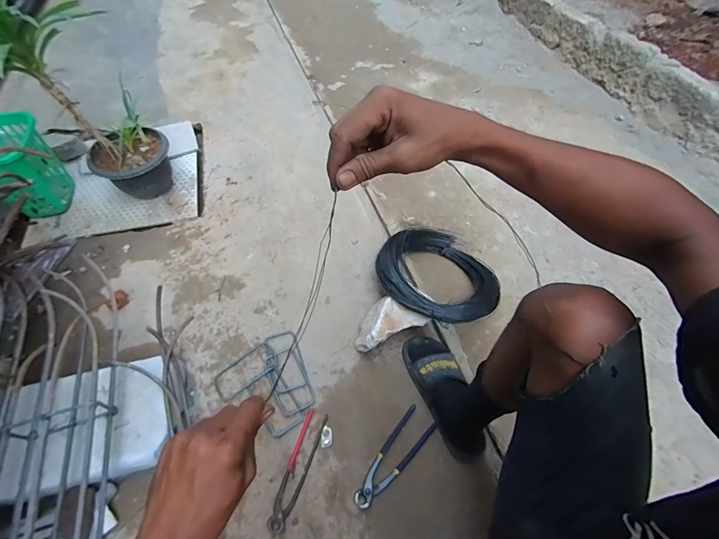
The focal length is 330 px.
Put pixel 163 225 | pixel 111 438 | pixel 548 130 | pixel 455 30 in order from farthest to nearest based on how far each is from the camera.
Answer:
pixel 455 30
pixel 548 130
pixel 163 225
pixel 111 438

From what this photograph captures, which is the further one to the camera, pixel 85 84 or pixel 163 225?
pixel 85 84

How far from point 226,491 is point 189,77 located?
1674 millimetres

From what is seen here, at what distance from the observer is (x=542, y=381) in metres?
0.360

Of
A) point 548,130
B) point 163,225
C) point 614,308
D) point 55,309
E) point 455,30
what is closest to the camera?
point 614,308

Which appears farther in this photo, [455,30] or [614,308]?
[455,30]

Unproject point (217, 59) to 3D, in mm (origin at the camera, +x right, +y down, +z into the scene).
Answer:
(-667, -982, 1541)

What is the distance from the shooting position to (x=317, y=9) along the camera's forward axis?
187.9 cm

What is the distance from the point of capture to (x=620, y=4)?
161.6cm

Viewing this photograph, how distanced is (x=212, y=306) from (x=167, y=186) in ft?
1.545

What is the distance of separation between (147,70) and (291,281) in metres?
1.286

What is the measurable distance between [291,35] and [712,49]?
1.829m

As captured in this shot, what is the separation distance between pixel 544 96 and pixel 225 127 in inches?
51.95

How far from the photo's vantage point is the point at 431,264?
0.931 meters

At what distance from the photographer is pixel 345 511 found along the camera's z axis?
612 mm

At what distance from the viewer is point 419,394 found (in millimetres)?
728

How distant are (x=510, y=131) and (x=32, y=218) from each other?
129.1cm

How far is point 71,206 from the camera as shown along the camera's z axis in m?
1.012

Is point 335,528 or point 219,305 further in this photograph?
point 219,305

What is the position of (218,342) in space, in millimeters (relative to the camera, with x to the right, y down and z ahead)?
(-342, 177, 797)

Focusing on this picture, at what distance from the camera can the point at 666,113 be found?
119.6 centimetres

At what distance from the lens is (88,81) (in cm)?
133.8

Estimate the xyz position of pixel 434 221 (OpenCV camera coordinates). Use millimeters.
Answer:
(229, -147, 1009)
